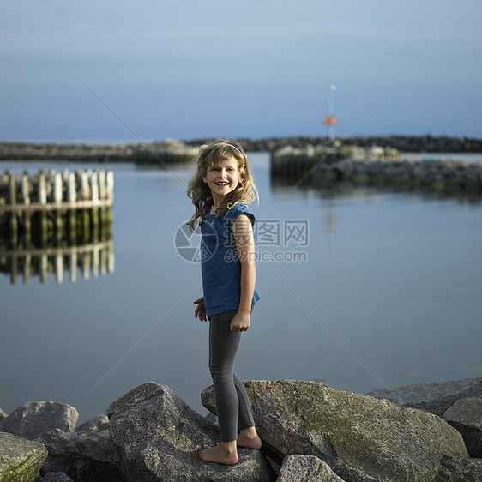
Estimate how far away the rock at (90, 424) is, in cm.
505.1
